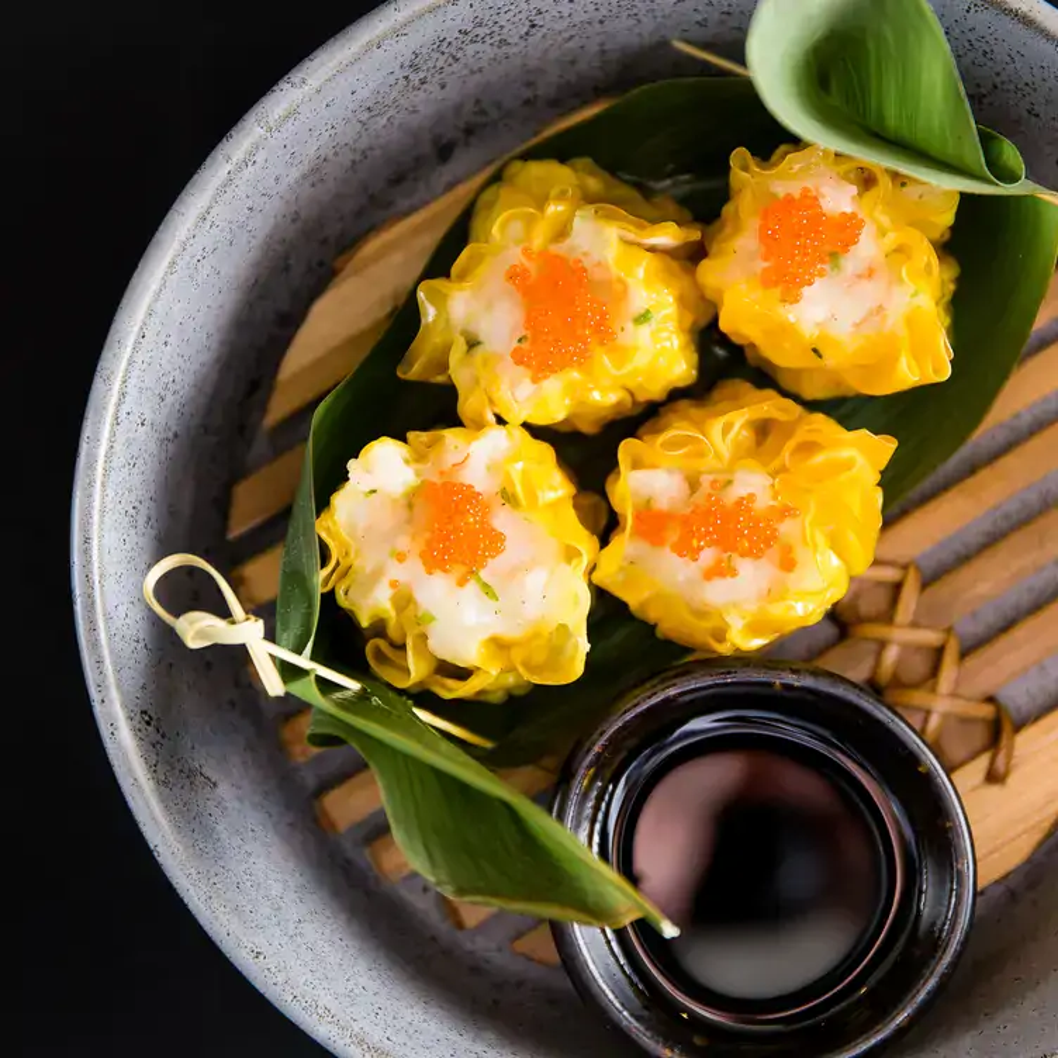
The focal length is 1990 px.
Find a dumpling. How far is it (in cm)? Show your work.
Position in the image: (564, 301)
Opposite edges: (404, 377), (699, 231)
Span in pixels = sqrt((699 - 404)**2 + (377 - 231)**2) = 329 px
Actual span ~ 5.3 cm
Distance = focal length * actual span / span in pixels = 1990 * 5.3 / 329 = 32.1 cm
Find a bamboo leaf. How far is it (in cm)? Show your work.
Position in the image: (469, 818)
Opposite edges: (300, 688), (666, 927)
Span in pixels = sqrt((666 - 300)**2 + (927 - 688)**2) = 437 px
Actual span ~ 6.5 cm
Distance = focal length * actual span / span in pixels = 1990 * 6.5 / 437 = 29.6 cm
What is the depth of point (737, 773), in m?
0.332
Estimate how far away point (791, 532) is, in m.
0.317
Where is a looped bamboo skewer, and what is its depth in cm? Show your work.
Position in the image: (256, 643)
Opposite edges: (144, 581), (490, 747)
Span in pixels = sqrt((490 - 144)**2 + (747 - 581)**2) = 384 px
Actual span ~ 5.8 cm
Distance = focal length * actual span / span in pixels = 1990 * 5.8 / 384 = 30.1 cm
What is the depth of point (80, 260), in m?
0.363
